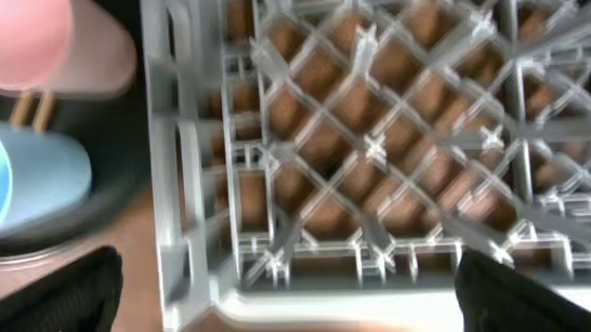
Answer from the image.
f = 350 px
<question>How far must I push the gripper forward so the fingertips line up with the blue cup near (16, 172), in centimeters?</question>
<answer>11cm</answer>
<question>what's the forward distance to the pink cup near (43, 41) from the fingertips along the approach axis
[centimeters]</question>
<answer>17cm</answer>
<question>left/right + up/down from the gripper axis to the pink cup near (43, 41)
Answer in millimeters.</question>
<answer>left 164mm and up 33mm</answer>
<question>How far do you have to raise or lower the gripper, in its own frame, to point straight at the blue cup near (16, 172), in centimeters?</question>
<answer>down 3cm</answer>
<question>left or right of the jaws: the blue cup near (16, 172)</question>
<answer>left</answer>
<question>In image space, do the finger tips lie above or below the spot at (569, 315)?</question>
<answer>above</answer>
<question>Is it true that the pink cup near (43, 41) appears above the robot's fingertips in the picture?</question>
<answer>yes</answer>
